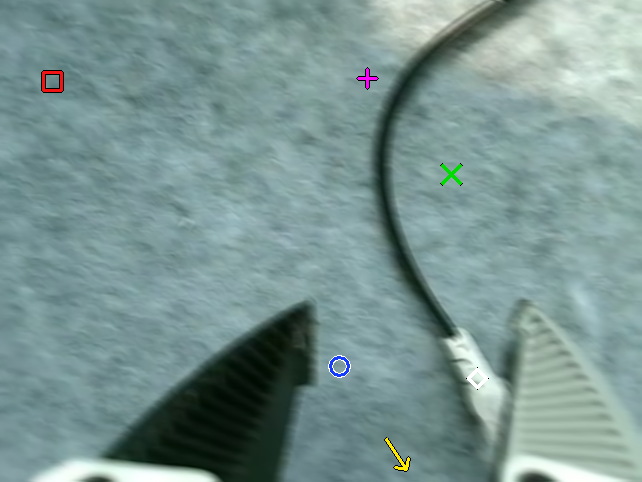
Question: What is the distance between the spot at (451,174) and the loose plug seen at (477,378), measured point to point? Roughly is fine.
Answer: 58 mm

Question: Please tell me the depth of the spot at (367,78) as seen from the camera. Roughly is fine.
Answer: 136 mm

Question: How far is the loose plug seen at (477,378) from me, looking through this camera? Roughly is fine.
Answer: 146 mm

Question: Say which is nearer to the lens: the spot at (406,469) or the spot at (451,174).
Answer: the spot at (451,174)

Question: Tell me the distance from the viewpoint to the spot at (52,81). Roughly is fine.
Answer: 145 mm

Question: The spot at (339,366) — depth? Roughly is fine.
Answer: 156 mm

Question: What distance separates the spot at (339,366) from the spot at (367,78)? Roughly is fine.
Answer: 82 mm

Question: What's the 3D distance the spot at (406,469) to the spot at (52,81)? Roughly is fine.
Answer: 153 mm

